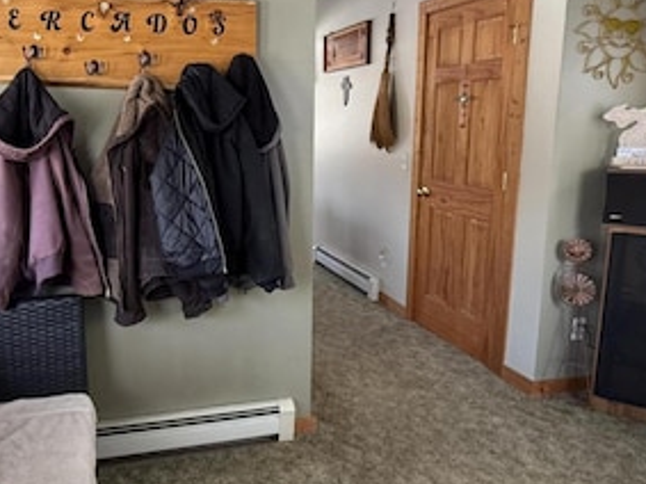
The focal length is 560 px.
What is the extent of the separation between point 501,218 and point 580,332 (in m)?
0.70

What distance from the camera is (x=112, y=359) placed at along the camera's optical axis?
7.49 ft

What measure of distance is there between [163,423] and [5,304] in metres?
0.86

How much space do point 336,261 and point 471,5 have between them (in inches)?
99.5

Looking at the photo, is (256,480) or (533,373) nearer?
(256,480)

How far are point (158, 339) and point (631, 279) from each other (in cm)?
221

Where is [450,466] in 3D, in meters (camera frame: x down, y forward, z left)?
(0.95, 2.55, -0.51)

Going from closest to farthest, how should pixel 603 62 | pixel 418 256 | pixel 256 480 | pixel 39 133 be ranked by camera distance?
pixel 39 133 < pixel 256 480 < pixel 603 62 < pixel 418 256

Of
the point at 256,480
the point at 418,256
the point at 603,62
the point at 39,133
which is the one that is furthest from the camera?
the point at 418,256

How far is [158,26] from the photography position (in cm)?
204

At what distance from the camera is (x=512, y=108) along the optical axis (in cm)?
310

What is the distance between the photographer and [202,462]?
7.85 ft

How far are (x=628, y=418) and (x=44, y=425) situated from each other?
2.71m

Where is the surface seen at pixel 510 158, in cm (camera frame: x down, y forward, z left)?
(-45, 315, -94)

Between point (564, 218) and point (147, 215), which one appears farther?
point (564, 218)

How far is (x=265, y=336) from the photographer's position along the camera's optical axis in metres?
2.53

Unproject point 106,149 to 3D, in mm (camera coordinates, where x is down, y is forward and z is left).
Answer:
(-349, 1971, 826)

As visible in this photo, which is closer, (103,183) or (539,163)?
(103,183)

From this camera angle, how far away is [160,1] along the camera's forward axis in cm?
203

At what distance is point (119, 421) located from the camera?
232cm

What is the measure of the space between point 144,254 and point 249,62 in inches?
33.7

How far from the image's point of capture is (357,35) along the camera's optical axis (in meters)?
4.53

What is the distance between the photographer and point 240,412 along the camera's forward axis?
2491mm
